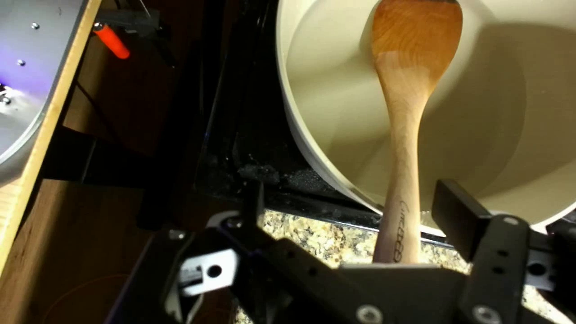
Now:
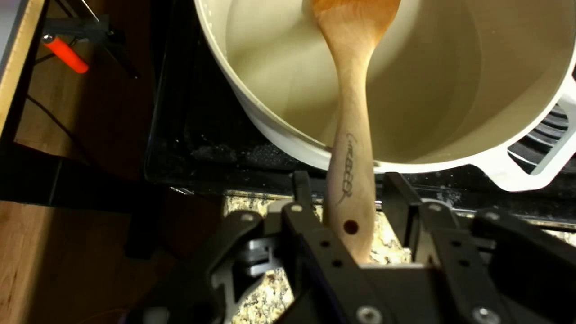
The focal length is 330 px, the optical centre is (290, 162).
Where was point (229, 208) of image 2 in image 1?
[264, 218]
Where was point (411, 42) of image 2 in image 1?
[459, 86]
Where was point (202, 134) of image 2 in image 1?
[249, 154]
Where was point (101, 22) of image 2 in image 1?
[152, 17]
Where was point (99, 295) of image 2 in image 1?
[108, 260]
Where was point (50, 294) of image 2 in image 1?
[61, 253]
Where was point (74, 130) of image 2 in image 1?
[96, 97]
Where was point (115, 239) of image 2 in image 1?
[127, 208]
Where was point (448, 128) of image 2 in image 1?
[485, 178]
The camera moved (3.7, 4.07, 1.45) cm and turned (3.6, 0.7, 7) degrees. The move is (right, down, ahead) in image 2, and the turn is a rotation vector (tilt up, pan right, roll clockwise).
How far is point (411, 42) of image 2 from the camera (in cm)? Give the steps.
In image 1: (459, 86)
Lens distortion: small
With the camera's turn undone = (459, 86) rotated by (-3.6, -0.7, -7) degrees = (443, 89)
Disparity in y = 89 - 42 = 47 px
Pixels from centre = 89 - 162 = -73 px
Depth = (focal length × move down - pixels from centre × move ahead) / disparity = (330 × 4.07 - (-73) × 1.45) / 47 = (1343.1 - (-105.85)) / 47 = 1448.95 / 47 = 30.8 cm
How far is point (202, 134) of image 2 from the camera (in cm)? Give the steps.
In image 1: (249, 154)
Lens distortion: small
With the camera's turn undone = (249, 154) rotated by (-3.6, -0.7, -7) degrees = (245, 180)
Disparity in y = 180 - 134 = 46 px
Pixels from centre = 180 - 162 = 18 px
Depth = (focal length × move down - pixels from centre × move ahead) / disparity = (330 × 4.07 - 18 × 1.45) / 46 = (1343.1 - 26.1) / 46 = 1317 / 46 = 28.6 cm
